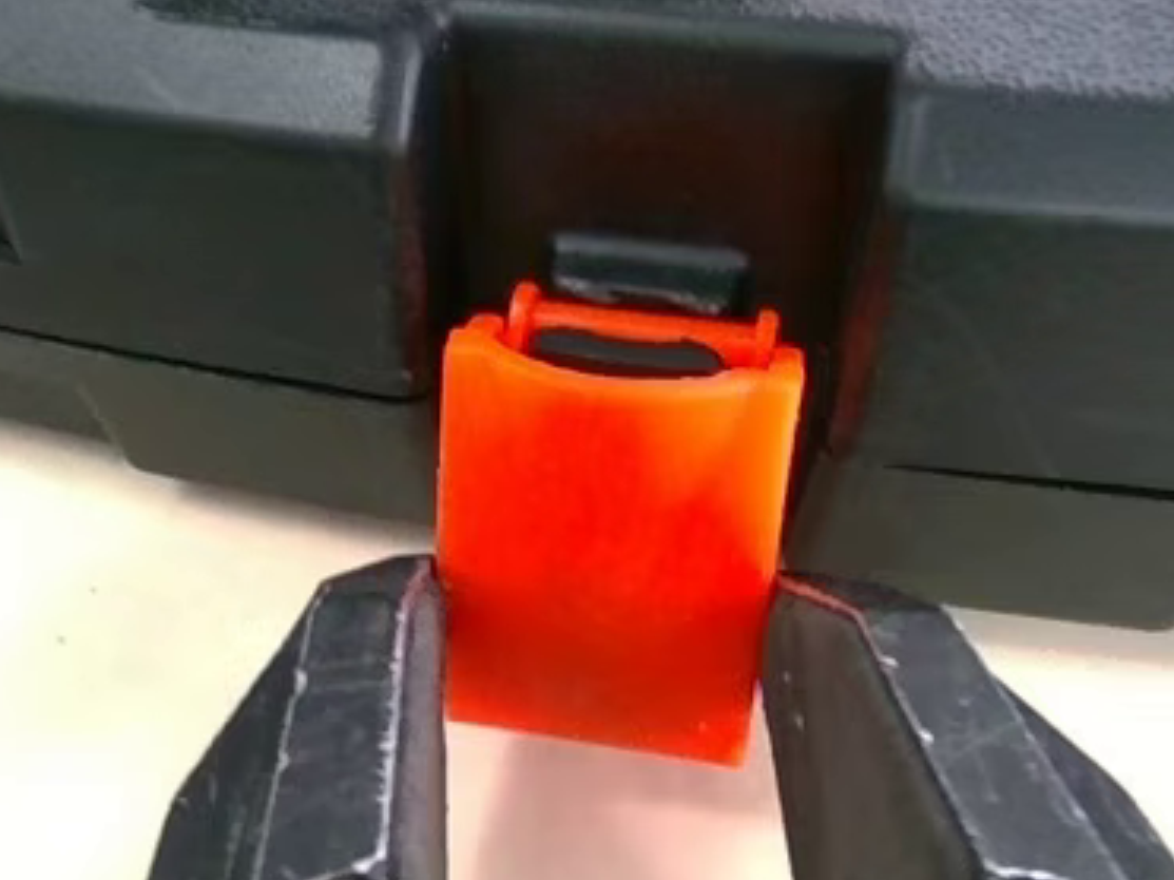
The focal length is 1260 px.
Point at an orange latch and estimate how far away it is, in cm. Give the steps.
Position in the image: (615, 542)
Edge pixels: (571, 737), (632, 311)
Apparent size = √((632 - 571)² + (737 - 311)²) = 430 px
Actual size ≈ 3.7 cm
Distance from the camera = focal length × actual size / apparent size = 1260 × 3.7 / 430 = 10.8 cm
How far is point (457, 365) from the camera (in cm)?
9.9
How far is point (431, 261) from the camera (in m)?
0.105
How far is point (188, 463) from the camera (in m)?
0.139
